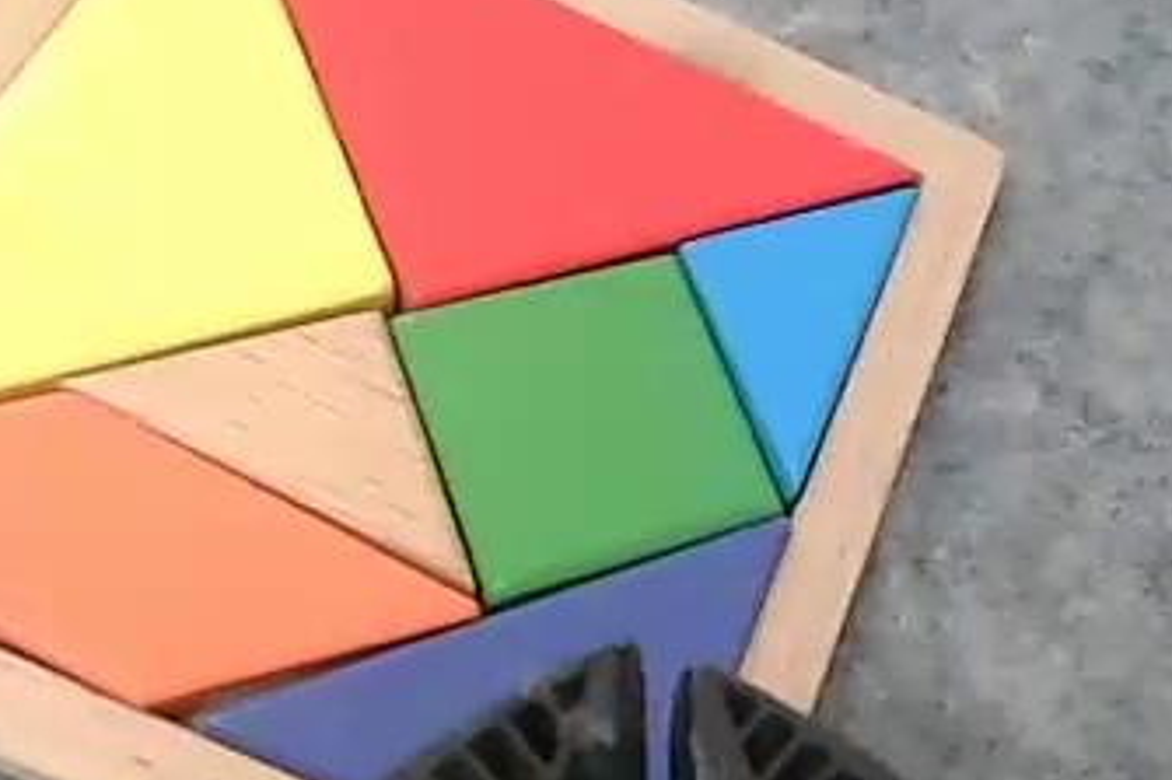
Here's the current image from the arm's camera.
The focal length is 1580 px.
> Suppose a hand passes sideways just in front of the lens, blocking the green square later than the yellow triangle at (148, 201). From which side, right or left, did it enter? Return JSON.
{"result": "left"}
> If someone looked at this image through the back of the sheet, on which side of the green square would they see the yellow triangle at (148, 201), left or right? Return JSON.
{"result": "right"}
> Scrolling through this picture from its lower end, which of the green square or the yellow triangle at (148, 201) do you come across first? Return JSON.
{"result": "the green square"}
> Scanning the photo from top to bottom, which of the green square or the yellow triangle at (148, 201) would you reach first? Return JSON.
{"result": "the yellow triangle"}
